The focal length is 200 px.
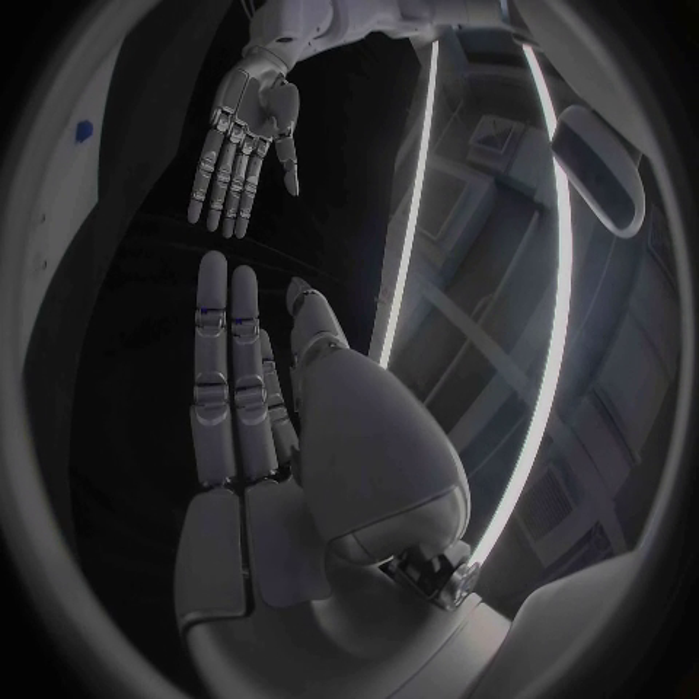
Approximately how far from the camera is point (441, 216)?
184.9cm

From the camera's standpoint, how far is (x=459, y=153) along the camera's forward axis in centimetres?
160.9

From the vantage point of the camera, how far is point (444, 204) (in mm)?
1807

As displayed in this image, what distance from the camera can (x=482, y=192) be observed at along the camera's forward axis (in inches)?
61.26
